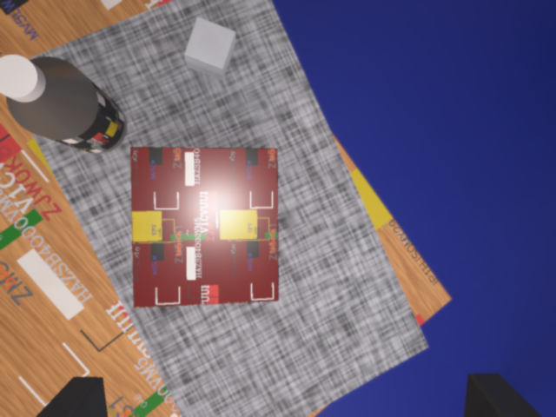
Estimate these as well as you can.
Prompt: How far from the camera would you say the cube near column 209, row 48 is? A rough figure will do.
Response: 43 centimetres.

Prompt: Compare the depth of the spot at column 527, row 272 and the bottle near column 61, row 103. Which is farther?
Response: The spot at column 527, row 272.

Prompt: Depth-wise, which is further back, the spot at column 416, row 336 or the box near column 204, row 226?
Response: The spot at column 416, row 336.

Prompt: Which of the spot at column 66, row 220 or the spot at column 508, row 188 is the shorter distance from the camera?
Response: The spot at column 66, row 220.

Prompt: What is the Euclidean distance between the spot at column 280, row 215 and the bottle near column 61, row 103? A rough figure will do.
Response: 27 centimetres.

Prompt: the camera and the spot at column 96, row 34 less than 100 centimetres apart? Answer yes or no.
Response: Yes.

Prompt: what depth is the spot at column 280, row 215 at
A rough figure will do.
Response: 49 centimetres.

